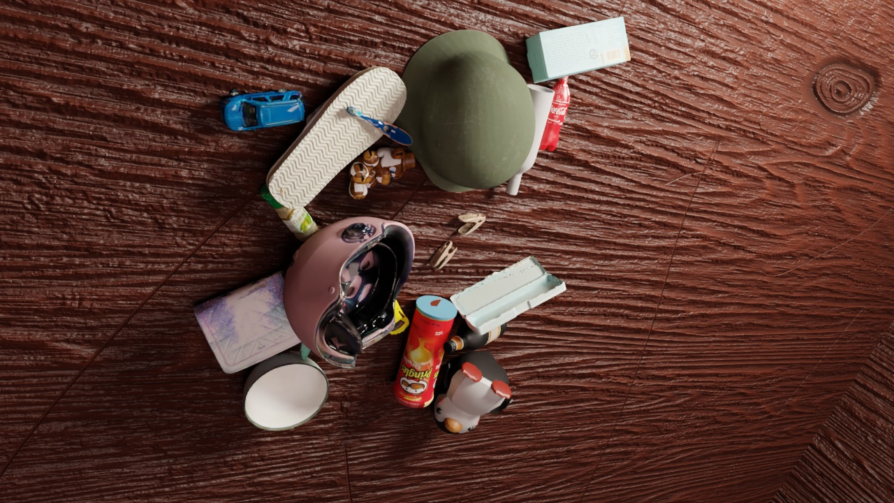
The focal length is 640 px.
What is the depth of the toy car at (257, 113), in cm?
92.1
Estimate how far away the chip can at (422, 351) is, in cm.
126.9
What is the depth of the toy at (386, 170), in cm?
103.7
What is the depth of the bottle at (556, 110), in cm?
114.5
